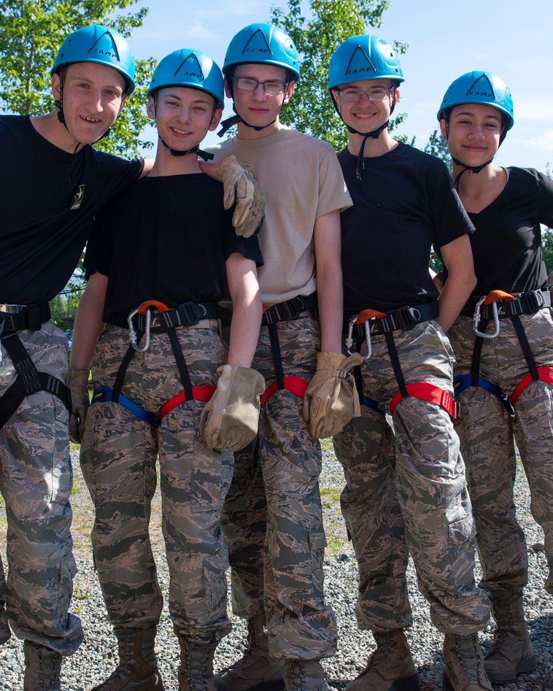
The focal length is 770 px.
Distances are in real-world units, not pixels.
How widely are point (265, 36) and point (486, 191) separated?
5.01 ft

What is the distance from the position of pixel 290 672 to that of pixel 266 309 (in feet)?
5.59

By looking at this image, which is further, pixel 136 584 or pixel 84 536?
pixel 84 536

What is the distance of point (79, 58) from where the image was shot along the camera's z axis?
11.7 feet

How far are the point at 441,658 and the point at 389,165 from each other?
271 centimetres

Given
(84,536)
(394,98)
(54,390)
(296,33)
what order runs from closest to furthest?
1. (54,390)
2. (394,98)
3. (84,536)
4. (296,33)

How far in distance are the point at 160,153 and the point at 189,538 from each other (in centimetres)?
190

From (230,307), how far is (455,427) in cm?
145

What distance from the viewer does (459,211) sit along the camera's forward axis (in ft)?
13.1

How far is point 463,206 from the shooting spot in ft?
14.0

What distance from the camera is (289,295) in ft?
12.5

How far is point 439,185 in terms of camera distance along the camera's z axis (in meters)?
3.98

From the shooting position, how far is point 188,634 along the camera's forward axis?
345 cm

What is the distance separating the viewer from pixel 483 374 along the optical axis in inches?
167

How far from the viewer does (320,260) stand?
12.6ft

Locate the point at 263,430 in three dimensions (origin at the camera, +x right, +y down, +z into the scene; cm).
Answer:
(-7, 42, 376)

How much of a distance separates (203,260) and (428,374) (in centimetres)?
125

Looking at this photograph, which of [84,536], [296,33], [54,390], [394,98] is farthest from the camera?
[296,33]

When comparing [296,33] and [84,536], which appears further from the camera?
[296,33]

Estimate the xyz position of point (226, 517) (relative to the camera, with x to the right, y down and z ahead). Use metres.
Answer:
(-0.27, 0.91, 4.07)

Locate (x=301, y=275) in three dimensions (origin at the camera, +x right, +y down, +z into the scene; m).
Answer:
(0.13, -0.35, 3.84)

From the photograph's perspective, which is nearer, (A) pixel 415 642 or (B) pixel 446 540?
(B) pixel 446 540

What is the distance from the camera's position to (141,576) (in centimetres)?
358
